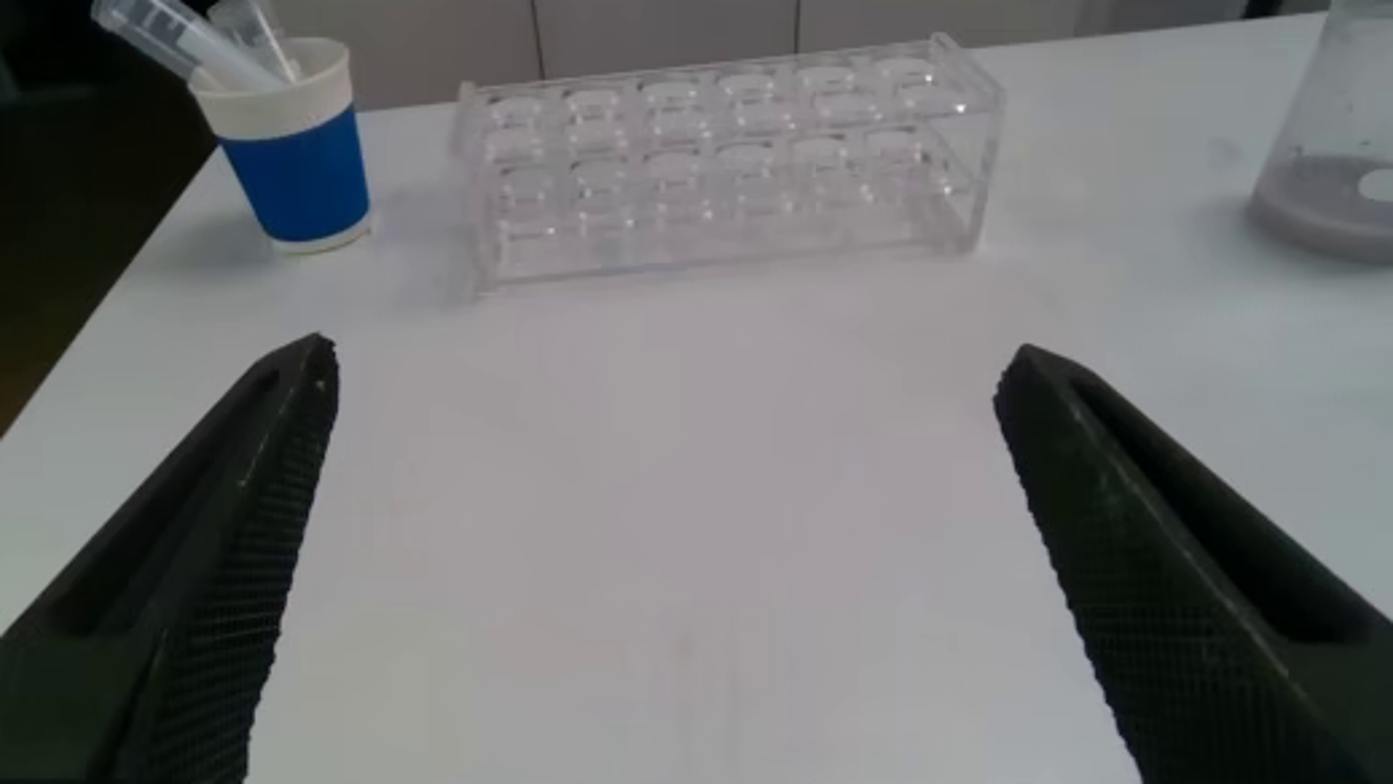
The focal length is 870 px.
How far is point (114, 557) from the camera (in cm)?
8.1
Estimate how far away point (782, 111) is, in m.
0.383
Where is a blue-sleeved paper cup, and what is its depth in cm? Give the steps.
Position in the image: (288, 130)
Endpoints: (235, 170), (355, 130)
Size in the image = sqrt((355 - 235)^2 + (170 - 130)^2) = 126 px
Physical size ≈ 6.2 cm
Depth = focal length * physical size / size in the image = 870 * 6.2 / 126 = 42.8 cm
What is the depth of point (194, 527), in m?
0.085
